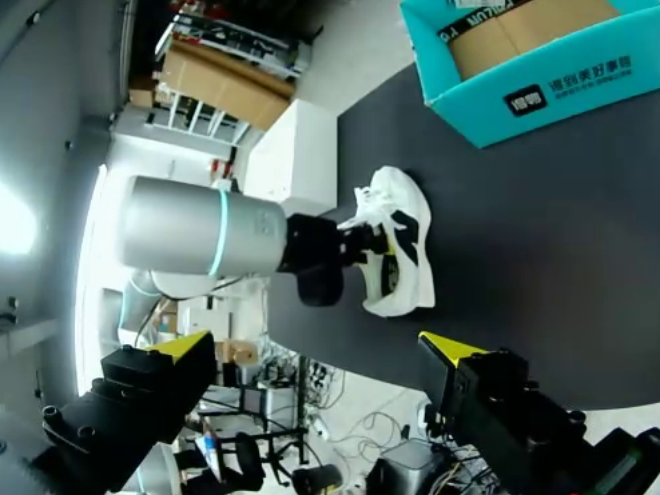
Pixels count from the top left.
distance from camera to the spot at pixel <237, 326> = 11.6 ft
the spot at pixel <191, 230> camera range = 0.8 ft
camera range to the spot at pixel <110, 94> = 10.6 ft
